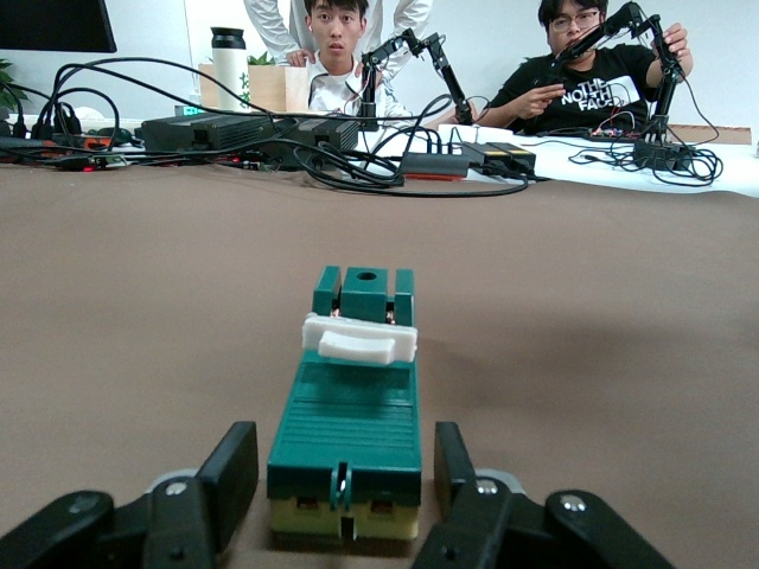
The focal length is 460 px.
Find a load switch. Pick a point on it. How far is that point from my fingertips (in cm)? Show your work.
Where the fingertips would meet: at (354, 464), depth ≈ 16.4 cm
Load switch: at (352, 404), depth ≈ 14.8 cm
Forward = object depth - fingertip depth = 14.8 - 16.4 = -1.6 cm
Right of the fingertips ≈ 0.1 cm
Down from the fingertips ≈ -2.5 cm
Total distance = sqrt(forward^2 + right^2 + down^2) = sqrt((-1.6)^2 + 0.1^2 + (-2.5)^2) = 3.0 cm
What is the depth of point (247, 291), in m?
0.29
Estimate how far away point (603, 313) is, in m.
0.28
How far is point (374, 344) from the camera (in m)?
0.15
